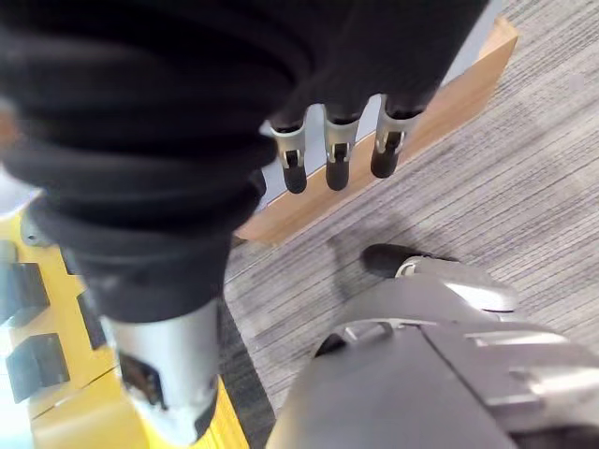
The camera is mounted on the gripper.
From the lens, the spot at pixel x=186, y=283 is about 0.06 metres away.
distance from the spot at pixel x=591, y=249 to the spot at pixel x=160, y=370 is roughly 0.66 metres
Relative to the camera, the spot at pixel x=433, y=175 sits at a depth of 0.56 metres.
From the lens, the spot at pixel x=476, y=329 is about 0.15 metres away.
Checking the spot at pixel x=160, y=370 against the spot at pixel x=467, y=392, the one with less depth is the spot at pixel x=160, y=370.
